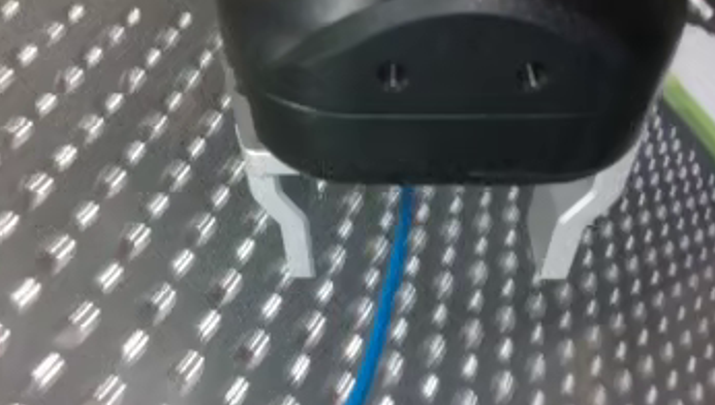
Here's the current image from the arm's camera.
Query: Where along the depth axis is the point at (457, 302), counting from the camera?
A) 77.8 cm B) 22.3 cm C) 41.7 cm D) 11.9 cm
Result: B)
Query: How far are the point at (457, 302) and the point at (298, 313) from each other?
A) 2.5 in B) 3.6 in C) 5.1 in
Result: A)
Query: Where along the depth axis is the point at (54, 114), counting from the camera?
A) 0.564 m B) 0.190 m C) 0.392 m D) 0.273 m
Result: B)
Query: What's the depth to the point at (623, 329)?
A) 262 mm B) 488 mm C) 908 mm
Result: A)
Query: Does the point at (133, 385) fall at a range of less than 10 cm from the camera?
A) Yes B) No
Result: B)
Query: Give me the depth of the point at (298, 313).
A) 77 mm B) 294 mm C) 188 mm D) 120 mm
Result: C)
